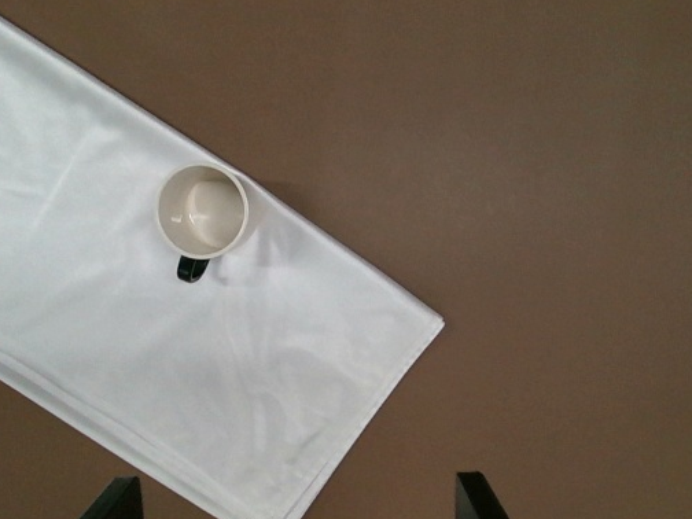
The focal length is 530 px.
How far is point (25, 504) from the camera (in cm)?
63.4
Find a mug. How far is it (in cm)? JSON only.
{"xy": [203, 210], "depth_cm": 59.7}
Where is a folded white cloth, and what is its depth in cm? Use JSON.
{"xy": [56, 232], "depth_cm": 60.6}
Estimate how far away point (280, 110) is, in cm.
58.6
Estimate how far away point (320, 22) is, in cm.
57.7
